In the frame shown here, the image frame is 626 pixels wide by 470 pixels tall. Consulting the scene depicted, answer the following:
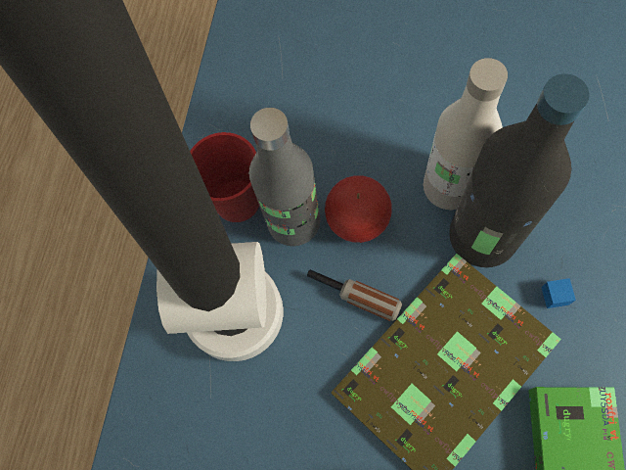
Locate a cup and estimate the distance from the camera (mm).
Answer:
[227,174], 754 mm

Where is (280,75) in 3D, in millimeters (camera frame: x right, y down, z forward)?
(-40, -194, 813)

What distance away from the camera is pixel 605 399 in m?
0.64

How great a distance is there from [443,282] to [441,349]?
0.07 metres

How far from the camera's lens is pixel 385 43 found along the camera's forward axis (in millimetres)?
819

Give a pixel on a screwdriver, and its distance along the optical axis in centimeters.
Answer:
(363,296), 69.7 centimeters

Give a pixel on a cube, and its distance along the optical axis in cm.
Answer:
(558, 293), 68.6 cm

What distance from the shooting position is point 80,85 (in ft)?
0.95

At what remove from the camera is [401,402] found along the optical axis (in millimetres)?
672

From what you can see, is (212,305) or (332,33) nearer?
(212,305)

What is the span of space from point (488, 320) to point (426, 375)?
0.09m

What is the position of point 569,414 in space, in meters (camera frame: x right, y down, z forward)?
(0.247, 0.173, 0.642)

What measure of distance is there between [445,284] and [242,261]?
24.1cm

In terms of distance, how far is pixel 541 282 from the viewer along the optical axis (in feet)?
2.34

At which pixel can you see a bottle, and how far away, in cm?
[517, 176], 52.7 cm

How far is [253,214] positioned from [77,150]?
0.42m

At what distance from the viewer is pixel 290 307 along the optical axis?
28.41 inches

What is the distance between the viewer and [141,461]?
68.0 centimetres

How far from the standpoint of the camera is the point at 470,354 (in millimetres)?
683

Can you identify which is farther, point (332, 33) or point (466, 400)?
point (332, 33)

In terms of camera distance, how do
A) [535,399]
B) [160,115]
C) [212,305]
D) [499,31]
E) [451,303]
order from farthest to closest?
[499,31]
[451,303]
[535,399]
[212,305]
[160,115]
